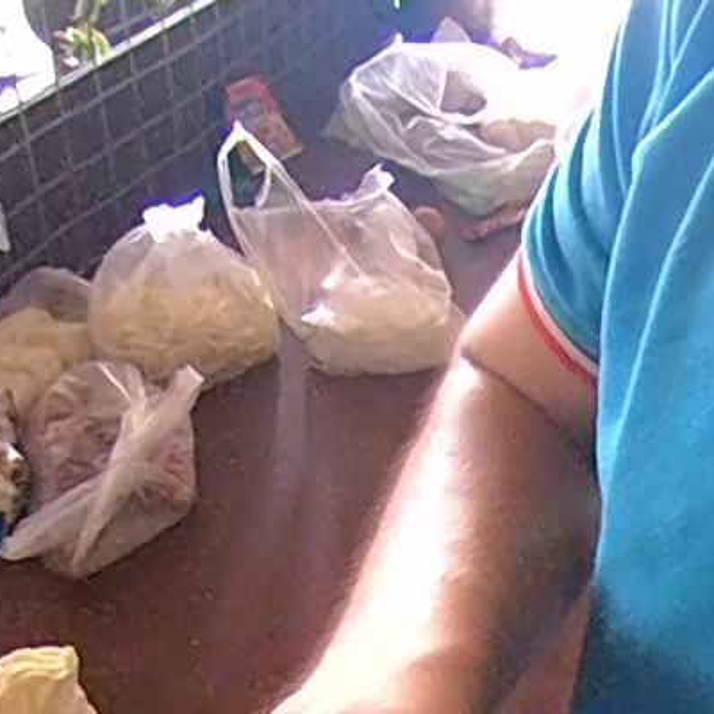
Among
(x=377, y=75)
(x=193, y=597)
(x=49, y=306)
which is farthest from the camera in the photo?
(x=377, y=75)

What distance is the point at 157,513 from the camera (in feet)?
2.214

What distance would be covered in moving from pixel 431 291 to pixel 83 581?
0.331 metres

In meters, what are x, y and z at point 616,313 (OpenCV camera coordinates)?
(0.074, -0.013, 0.288)

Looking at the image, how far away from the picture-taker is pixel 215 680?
0.713 metres

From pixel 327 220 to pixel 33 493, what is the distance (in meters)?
0.287

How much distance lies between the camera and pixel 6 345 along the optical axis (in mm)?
764

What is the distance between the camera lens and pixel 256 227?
0.757 m

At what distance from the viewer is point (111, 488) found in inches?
25.59

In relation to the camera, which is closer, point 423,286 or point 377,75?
point 423,286

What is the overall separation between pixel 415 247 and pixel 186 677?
364mm

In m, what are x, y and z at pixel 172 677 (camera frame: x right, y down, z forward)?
(-0.127, 0.221, 0.699)

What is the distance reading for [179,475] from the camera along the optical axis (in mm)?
683

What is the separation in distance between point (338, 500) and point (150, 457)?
15.1 cm

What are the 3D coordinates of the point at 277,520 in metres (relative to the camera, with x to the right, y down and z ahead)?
(-0.057, 0.117, 0.726)

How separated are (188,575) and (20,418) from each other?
157mm

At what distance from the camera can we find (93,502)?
0.648m

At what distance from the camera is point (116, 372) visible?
2.374ft

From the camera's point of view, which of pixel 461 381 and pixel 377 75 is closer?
pixel 461 381

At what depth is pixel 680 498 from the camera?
251 mm

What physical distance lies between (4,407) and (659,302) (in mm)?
545

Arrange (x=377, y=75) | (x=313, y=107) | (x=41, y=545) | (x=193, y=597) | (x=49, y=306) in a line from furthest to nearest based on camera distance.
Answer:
1. (x=313, y=107)
2. (x=377, y=75)
3. (x=49, y=306)
4. (x=193, y=597)
5. (x=41, y=545)

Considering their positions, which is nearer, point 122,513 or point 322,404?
point 122,513
